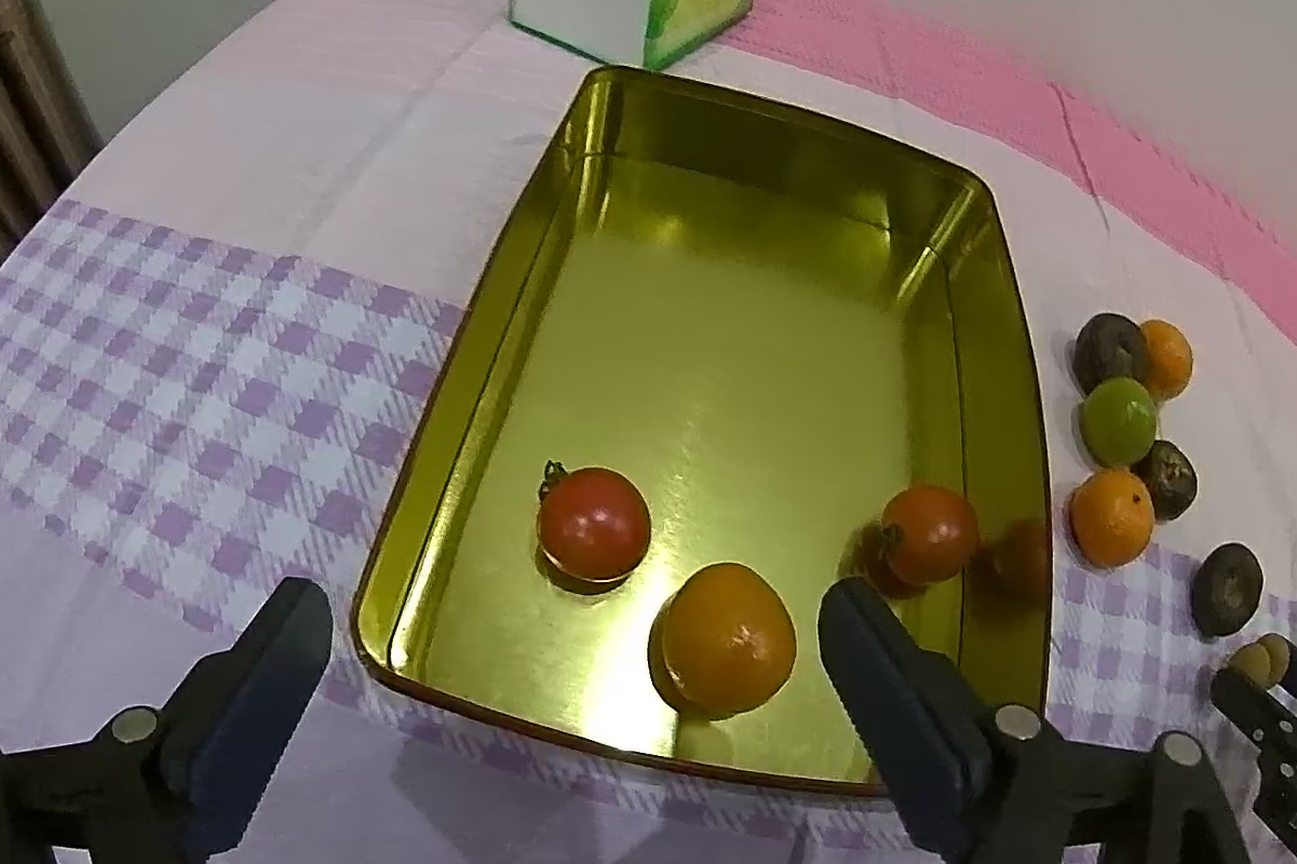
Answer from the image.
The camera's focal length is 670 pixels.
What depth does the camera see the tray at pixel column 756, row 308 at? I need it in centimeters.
Approximately 24.6 centimeters.

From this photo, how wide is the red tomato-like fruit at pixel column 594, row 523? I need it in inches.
I'd put it at 1.2 inches.

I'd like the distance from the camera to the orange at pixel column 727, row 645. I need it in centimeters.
The depth is 15.3 centimeters.

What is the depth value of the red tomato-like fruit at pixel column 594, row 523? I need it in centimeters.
Somewhere near 17.2 centimeters.

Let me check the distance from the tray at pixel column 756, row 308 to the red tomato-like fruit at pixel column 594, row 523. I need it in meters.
About 0.118 meters.

